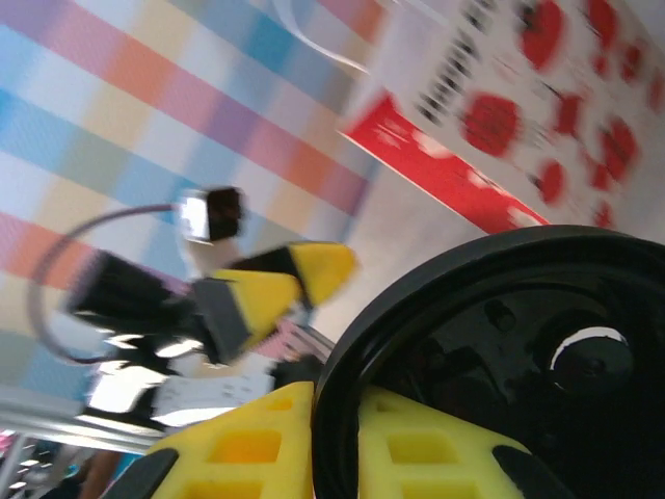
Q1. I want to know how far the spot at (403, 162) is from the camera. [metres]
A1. approx. 0.377 metres

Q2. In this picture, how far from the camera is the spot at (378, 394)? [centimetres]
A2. approx. 8.2 centimetres

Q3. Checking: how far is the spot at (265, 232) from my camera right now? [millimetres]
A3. approx. 820 millimetres

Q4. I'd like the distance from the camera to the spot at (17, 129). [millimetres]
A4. approx. 636 millimetres

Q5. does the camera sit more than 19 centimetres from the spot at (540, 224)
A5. yes

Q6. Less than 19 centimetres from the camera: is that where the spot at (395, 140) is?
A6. no

